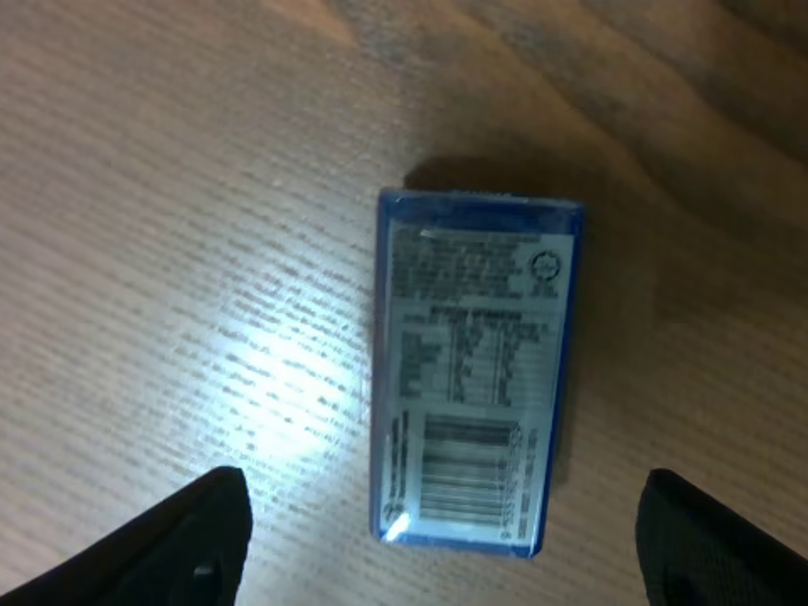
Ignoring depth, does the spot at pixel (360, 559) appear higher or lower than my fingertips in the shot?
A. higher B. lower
B.
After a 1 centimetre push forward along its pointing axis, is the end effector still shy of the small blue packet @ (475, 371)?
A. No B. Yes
B.
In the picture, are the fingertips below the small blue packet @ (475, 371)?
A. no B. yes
B.
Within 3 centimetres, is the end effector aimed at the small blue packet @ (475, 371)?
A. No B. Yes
B.
